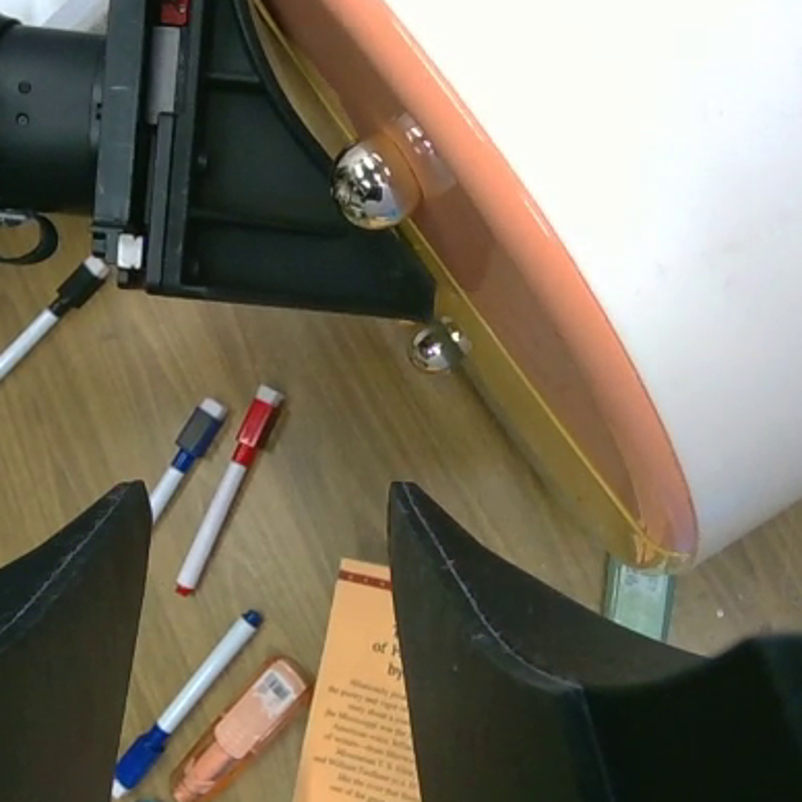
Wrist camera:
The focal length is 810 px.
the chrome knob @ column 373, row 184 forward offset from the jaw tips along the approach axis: 3.0 inches.
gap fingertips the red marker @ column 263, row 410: 10.1 inches.
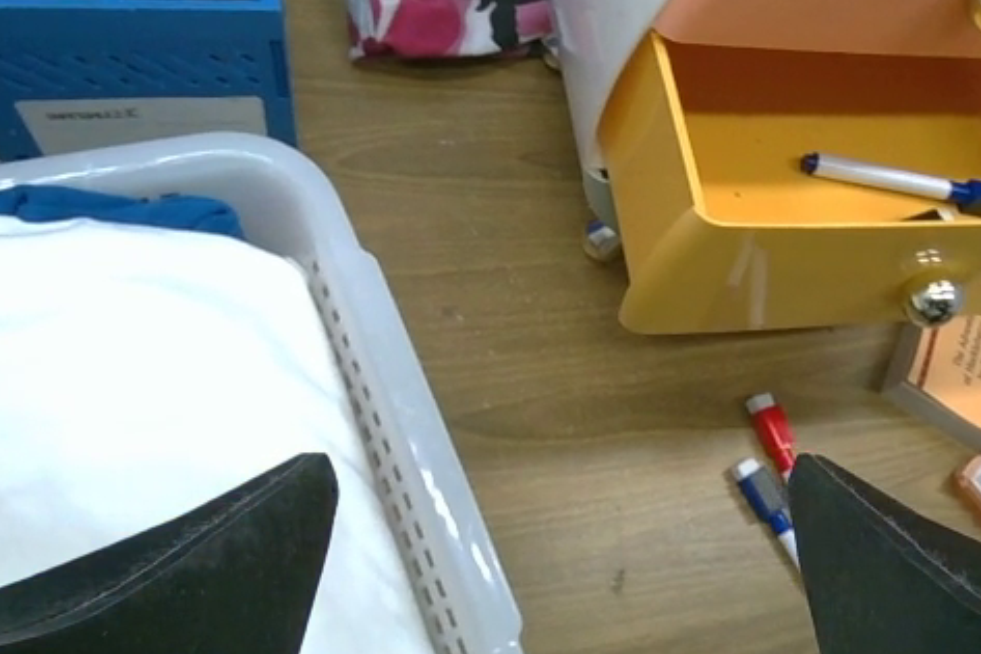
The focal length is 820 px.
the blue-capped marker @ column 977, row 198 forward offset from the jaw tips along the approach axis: 8.6 inches.
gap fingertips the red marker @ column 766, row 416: 11.2 inches.
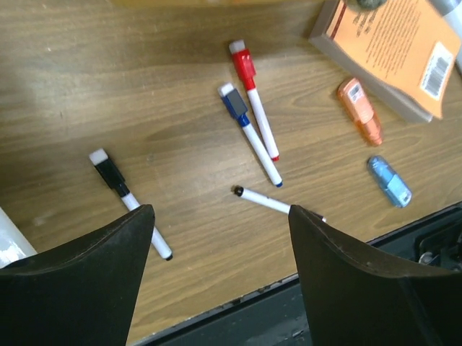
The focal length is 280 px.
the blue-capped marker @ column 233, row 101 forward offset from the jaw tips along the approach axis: 4.9 inches.
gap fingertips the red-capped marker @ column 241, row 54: 5.9 inches.
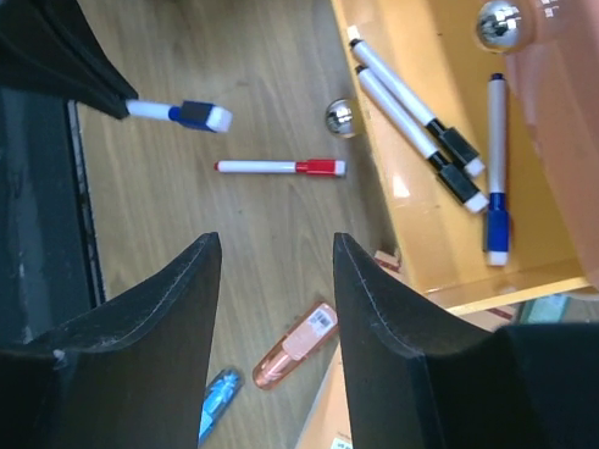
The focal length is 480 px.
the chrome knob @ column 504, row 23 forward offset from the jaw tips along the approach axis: 3.0 inches.
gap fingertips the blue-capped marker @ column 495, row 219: 6.4 inches.
